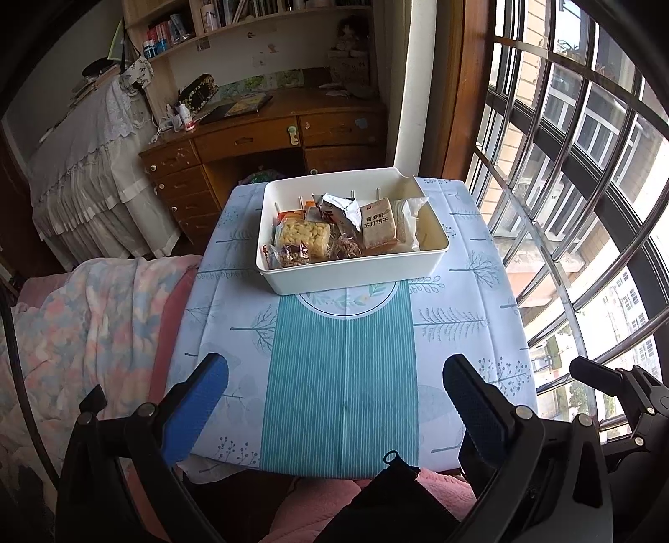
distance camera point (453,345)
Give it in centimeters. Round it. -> About 39 centimeters
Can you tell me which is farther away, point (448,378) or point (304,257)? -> Point (304,257)
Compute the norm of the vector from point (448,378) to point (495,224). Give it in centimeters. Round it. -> About 70 centimeters
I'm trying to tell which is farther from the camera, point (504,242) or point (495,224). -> Point (504,242)
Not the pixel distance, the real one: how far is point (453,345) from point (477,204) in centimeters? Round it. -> About 55 centimeters
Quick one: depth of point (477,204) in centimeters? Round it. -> About 71 centimeters
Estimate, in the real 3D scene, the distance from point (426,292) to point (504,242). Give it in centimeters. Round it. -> About 114 centimeters
